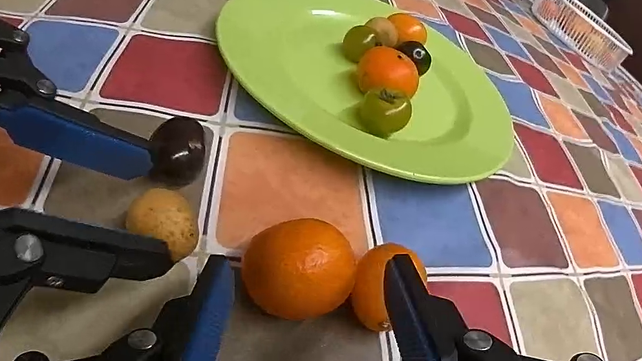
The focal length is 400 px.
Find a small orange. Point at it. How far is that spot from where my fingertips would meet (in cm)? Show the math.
Where the fingertips would meet: pixel (312, 266), depth ≈ 12.9 cm
Small orange: pixel (384, 66), depth ≈ 23.2 cm
Ahead = object depth − fingertip depth = 23.2 − 12.9 = 10.3 cm
Right of the fingertips ≈ 4.4 cm
Down from the fingertips ≈ -9.1 cm
Distance = √(ahead² + right² + down²) = √(10.3² + 4.4² + (-9.1)²) = 14.4 cm
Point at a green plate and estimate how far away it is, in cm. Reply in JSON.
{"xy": [279, 33], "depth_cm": 26.9}
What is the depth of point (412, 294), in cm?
9.4
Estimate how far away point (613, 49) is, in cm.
61.6
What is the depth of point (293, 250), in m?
0.123
